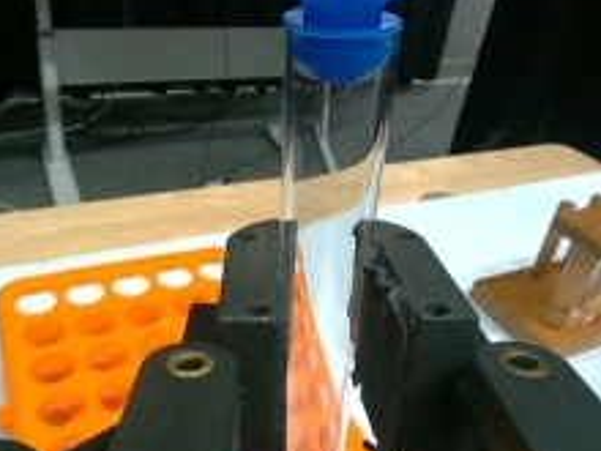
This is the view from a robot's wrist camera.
> I'd like the distance from the camera to the point at (x=56, y=187).
[A] 325.1 cm [B] 157.3 cm [C] 36.8 cm [D] 76.1 cm
[B]
> I'd like the distance from the camera to the point at (x=427, y=446).
[A] 4.4 cm [B] 14.4 cm [C] 8.0 cm [D] 26.2 cm
[C]
> I'd like the distance from the camera to the point at (x=476, y=9).
[A] 154.4 cm [B] 273.2 cm
[B]
